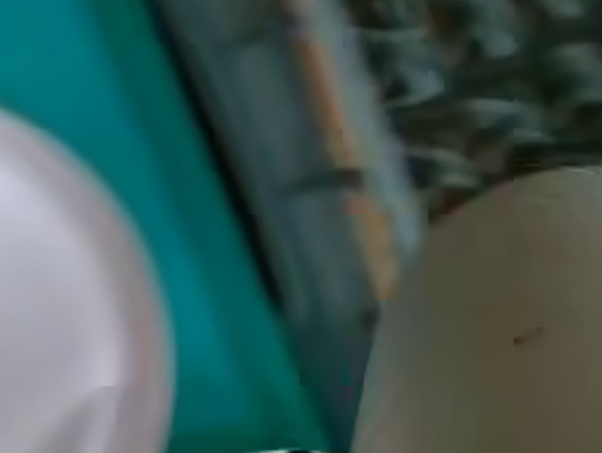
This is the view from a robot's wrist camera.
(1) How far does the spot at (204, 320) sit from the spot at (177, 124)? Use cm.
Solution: about 7.5 centimeters
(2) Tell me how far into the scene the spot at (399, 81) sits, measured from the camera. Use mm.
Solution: about 375 millimeters
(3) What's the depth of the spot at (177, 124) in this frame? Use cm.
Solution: about 32.0 centimeters
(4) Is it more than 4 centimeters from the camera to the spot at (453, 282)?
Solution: yes
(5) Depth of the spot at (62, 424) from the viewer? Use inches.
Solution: about 12.1 inches
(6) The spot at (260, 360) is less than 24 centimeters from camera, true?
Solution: no
